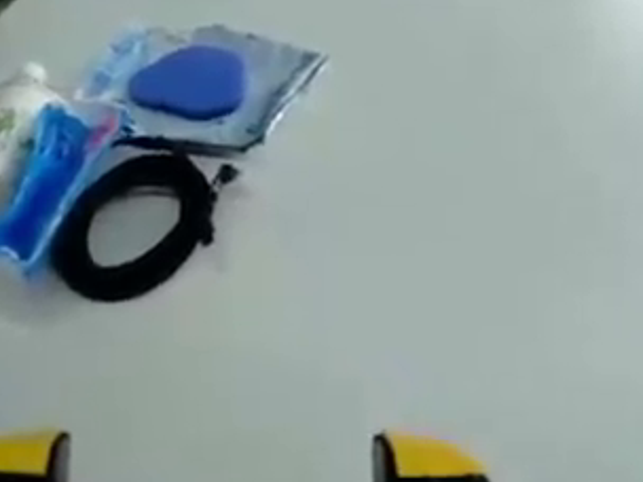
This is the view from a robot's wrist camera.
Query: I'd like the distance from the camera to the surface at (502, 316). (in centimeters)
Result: 20.8 centimeters
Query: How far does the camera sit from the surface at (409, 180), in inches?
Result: 10.2 inches
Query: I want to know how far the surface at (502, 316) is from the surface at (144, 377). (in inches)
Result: 7.3 inches
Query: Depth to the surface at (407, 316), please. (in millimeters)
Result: 215 millimeters
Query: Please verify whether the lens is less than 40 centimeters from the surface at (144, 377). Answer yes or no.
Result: yes
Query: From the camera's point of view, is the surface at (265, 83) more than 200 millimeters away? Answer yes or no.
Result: yes
